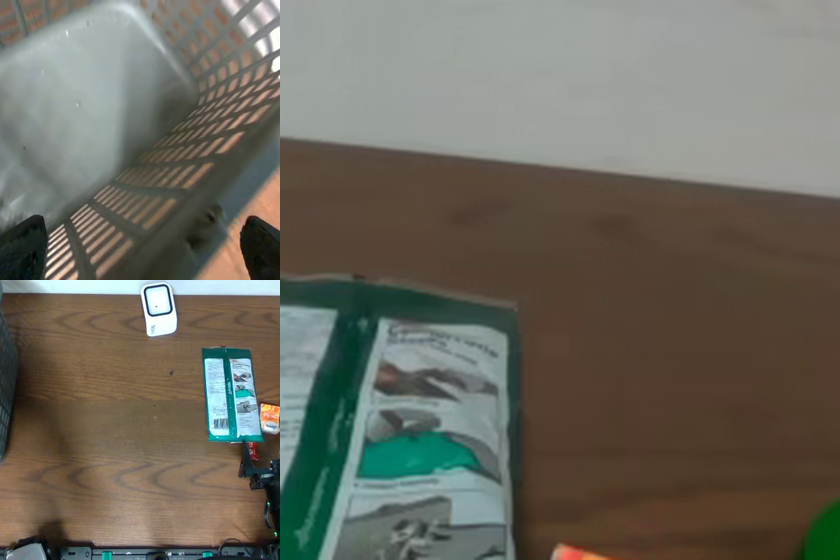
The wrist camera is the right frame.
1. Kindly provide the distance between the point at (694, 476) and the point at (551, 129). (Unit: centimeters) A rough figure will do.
31 centimeters.
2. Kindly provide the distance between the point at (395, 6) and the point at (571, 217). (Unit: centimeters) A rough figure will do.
18 centimeters.
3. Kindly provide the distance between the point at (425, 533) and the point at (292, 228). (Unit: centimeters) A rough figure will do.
27 centimeters.
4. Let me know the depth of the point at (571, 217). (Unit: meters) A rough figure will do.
0.57 meters.
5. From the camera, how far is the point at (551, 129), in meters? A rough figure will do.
0.62 meters.
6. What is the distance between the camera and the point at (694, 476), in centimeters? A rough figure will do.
38 centimeters.
